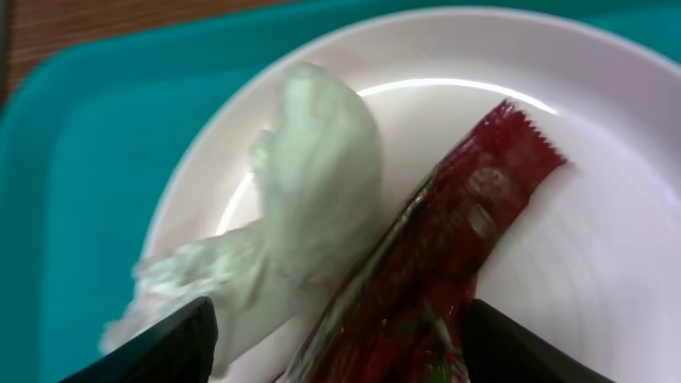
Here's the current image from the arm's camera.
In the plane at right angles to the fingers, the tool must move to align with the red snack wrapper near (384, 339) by 0.6 inches to the right and 0.5 inches down.
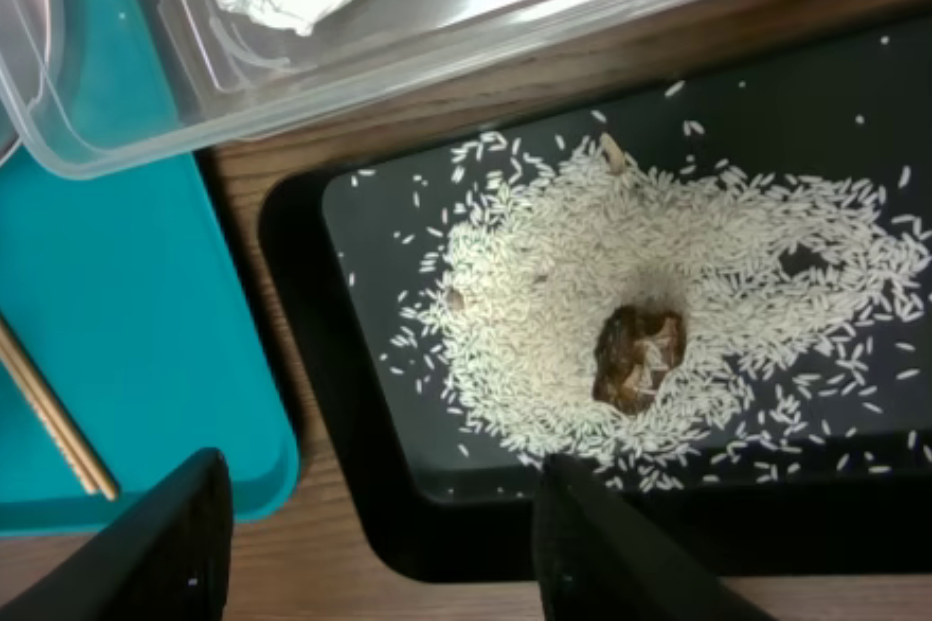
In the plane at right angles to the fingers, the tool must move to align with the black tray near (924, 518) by 7.8 inches to the right and 5.0 inches down.
